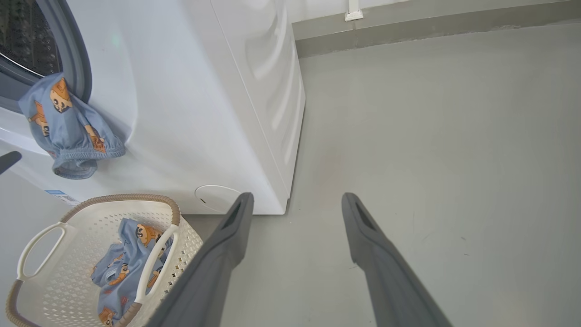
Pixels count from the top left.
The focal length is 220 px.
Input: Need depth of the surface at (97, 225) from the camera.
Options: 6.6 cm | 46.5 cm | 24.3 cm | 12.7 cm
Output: 46.5 cm
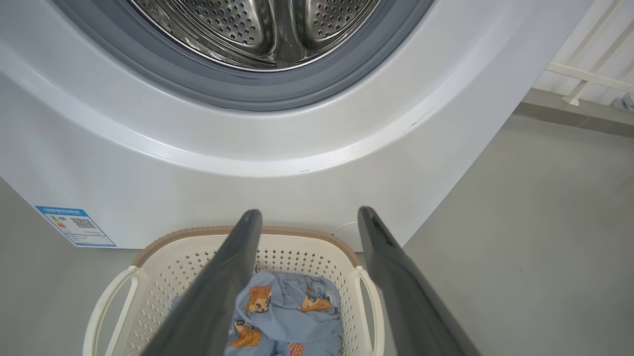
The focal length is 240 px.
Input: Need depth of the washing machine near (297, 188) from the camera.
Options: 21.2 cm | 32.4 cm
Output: 32.4 cm
